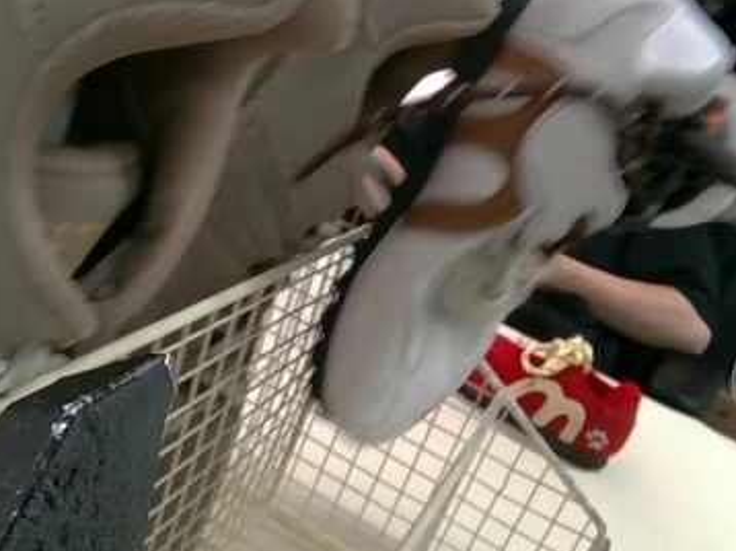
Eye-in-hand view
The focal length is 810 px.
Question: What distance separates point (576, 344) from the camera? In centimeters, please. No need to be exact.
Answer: Approximately 63 centimeters.

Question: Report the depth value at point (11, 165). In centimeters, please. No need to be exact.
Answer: It's roughly 12 centimeters from the lens.

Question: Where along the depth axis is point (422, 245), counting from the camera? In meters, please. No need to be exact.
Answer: Approximately 0.25 meters.

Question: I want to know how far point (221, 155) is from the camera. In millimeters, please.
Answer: 179 millimeters.

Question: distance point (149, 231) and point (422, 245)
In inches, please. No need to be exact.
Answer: My estimate is 4 inches.

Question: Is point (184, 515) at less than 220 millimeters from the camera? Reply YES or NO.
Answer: NO

